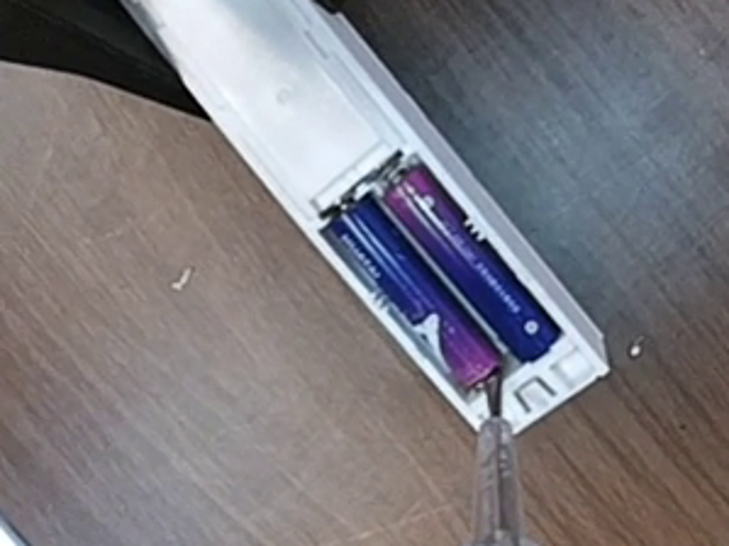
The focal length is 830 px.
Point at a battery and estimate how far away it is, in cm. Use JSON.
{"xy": [420, 205], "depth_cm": 15.2}
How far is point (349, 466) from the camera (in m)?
0.18
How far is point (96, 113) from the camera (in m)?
0.17
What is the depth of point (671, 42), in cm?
18.0
